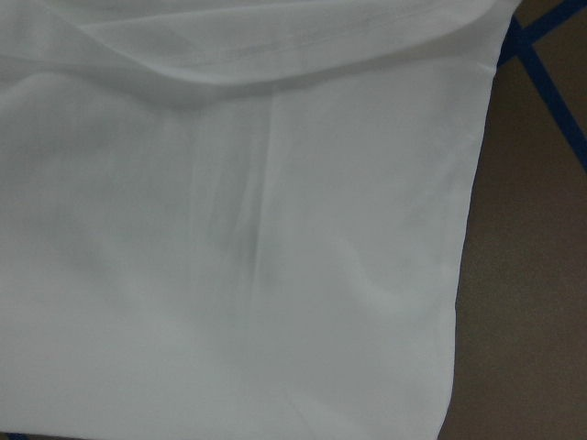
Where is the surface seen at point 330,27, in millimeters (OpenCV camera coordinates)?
(21, -109, 242)

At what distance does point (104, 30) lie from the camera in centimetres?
24.0

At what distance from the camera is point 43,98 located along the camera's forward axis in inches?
9.60

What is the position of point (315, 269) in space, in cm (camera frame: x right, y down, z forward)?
(1.2, 3.1, 25.9)

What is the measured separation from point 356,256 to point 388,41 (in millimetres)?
127

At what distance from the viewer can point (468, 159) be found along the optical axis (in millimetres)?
252

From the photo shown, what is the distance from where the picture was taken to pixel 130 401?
26.4cm

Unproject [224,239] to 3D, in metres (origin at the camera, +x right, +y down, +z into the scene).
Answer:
(-0.042, 0.013, 0.256)

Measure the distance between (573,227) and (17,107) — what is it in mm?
338

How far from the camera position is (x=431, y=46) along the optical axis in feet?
0.800

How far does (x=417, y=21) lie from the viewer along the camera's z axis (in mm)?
242

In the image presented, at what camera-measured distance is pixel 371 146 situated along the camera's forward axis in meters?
0.250

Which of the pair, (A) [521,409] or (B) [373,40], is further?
(A) [521,409]

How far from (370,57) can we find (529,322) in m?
0.190

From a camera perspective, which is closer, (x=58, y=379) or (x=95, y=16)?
(x=95, y=16)

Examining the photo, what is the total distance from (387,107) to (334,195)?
60 mm

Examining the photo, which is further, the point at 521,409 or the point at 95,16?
the point at 521,409

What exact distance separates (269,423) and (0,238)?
20.0 centimetres

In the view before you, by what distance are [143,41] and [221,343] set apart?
0.184 m

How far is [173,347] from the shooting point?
26.2cm

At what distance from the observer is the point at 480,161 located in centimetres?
25.3
